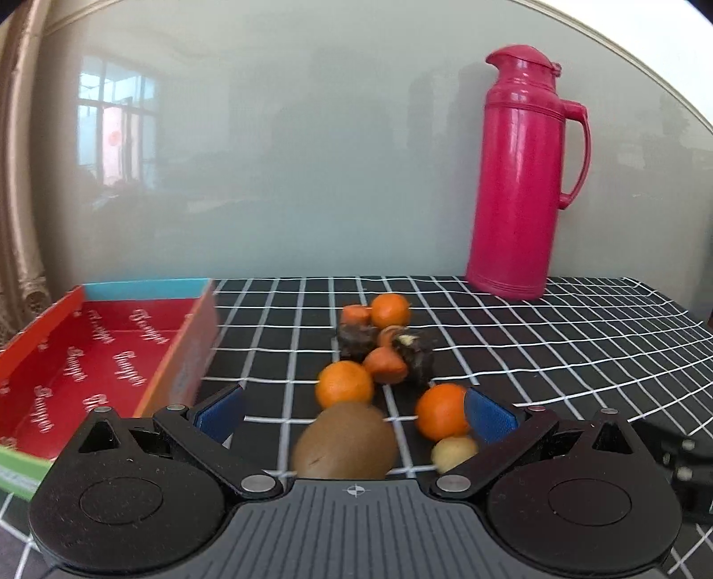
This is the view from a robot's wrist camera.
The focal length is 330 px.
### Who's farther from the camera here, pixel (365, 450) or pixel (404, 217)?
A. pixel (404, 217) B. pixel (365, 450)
A. pixel (404, 217)

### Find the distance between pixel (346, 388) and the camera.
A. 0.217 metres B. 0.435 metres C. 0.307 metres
A. 0.217 metres

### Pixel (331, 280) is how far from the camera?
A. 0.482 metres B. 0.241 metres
A. 0.482 metres

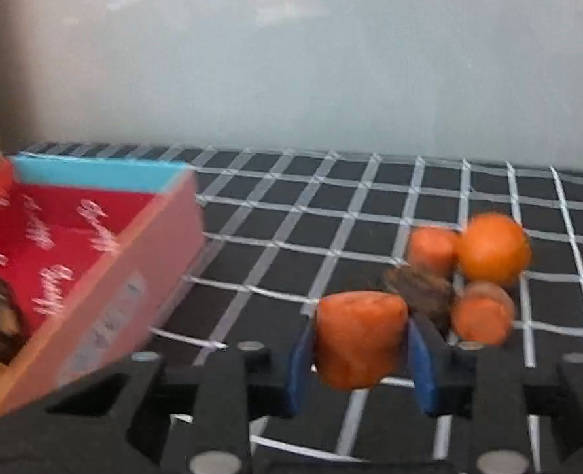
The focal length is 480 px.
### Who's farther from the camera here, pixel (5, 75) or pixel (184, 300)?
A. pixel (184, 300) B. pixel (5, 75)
B. pixel (5, 75)

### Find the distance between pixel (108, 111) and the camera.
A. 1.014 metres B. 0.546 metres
B. 0.546 metres

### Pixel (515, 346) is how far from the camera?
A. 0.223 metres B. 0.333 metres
A. 0.223 metres

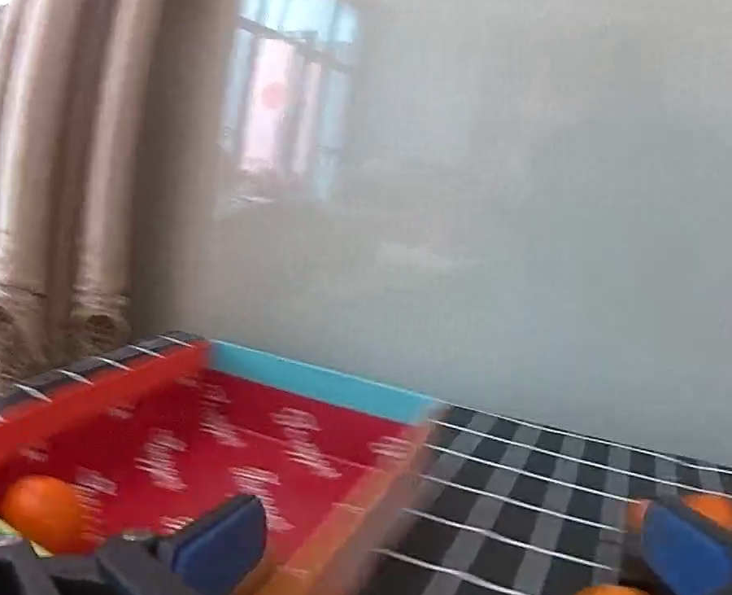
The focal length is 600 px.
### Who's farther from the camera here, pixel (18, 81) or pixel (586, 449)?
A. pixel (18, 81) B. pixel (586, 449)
A. pixel (18, 81)

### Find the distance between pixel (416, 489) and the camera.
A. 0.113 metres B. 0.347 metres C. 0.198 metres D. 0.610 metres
B. 0.347 metres

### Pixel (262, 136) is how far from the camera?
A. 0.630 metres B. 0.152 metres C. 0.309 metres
A. 0.630 metres

